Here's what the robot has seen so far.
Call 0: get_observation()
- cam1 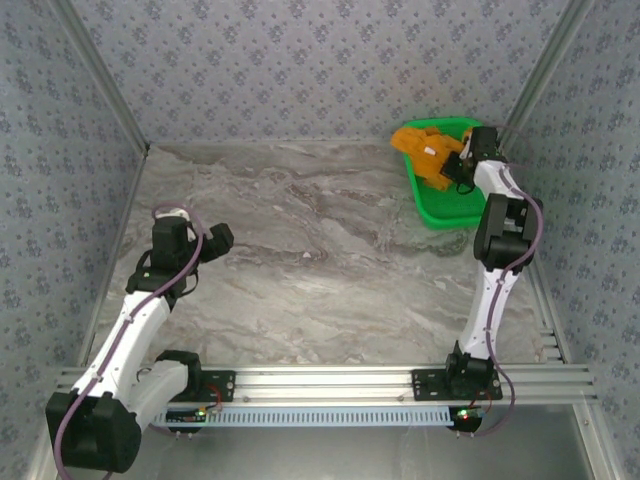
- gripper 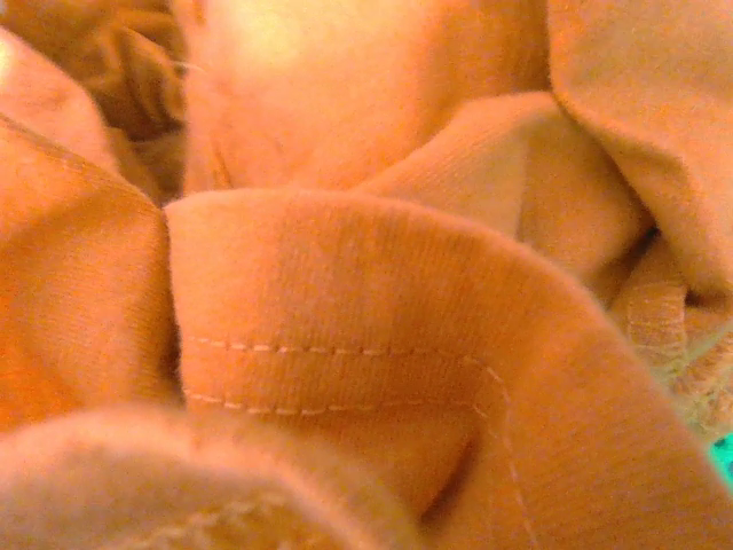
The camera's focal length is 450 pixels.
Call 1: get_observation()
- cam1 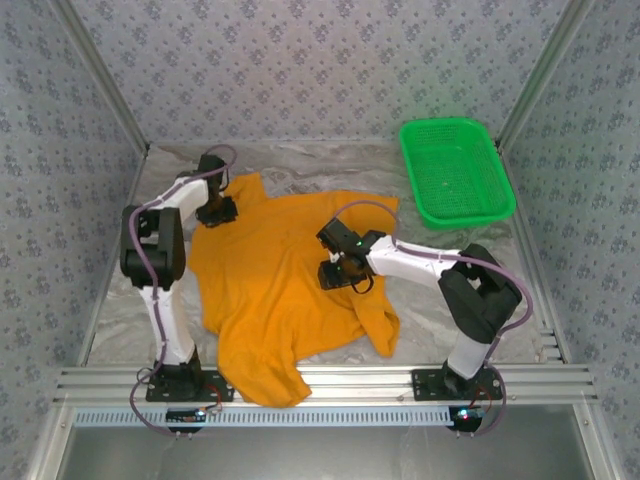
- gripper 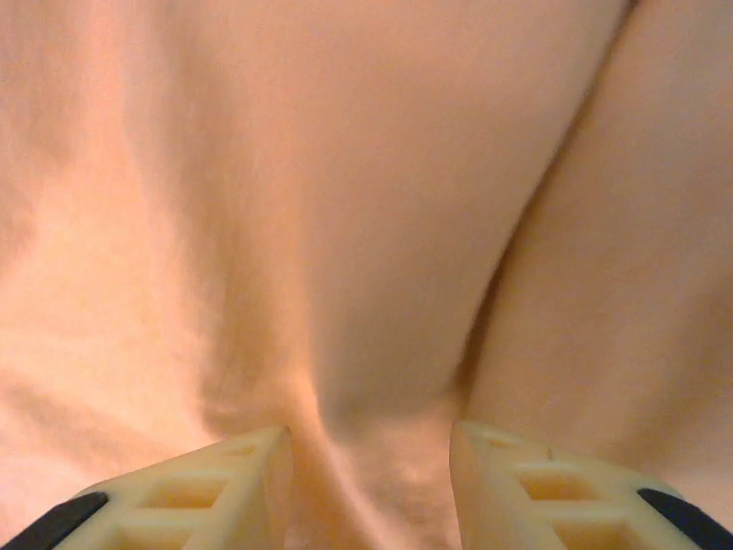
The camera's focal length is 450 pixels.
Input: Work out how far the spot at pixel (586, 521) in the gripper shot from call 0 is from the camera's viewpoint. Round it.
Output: Roughly 2 inches
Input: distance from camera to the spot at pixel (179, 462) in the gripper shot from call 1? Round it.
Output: Roughly 3 inches
